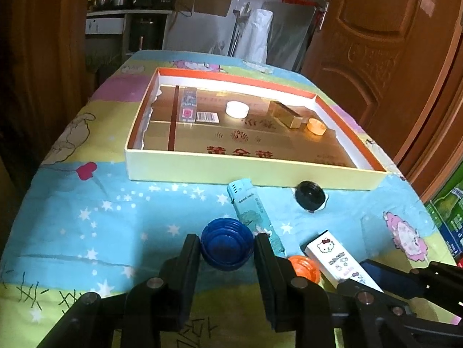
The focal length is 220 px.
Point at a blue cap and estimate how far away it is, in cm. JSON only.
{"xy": [227, 245], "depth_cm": 12.4}
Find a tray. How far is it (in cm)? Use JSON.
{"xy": [143, 132], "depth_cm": 22.4}
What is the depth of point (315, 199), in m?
0.200
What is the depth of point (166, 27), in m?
1.315
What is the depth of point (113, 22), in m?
1.151
